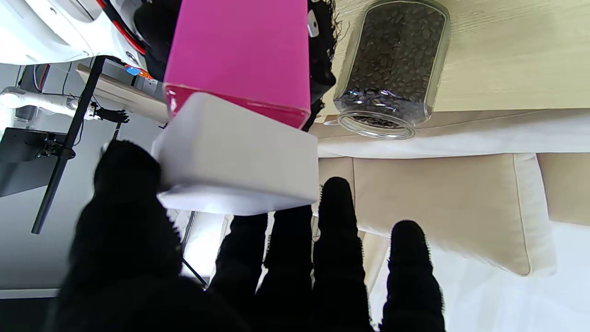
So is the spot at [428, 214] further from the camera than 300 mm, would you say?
Yes
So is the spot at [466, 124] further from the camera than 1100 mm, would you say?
No
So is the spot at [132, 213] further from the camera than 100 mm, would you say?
No
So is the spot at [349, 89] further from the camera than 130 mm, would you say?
Yes
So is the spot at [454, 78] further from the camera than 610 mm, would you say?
No
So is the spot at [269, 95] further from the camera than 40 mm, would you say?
Yes
